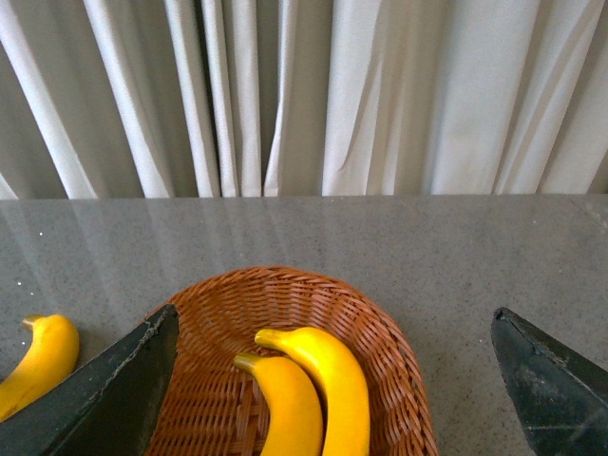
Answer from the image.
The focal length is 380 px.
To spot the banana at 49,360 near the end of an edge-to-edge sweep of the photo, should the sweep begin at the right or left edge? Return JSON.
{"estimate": "right"}
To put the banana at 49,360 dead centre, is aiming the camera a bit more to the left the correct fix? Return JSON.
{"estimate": "yes"}
